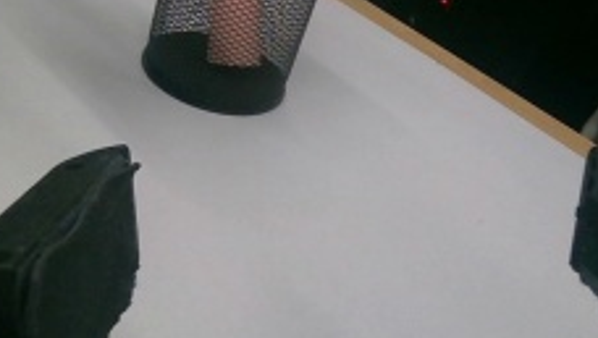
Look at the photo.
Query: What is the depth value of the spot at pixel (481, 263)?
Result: 271 millimeters
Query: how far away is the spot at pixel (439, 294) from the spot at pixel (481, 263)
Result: 39 millimeters
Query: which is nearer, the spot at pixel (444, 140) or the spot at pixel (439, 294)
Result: the spot at pixel (439, 294)
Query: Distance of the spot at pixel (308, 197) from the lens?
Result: 268 millimeters
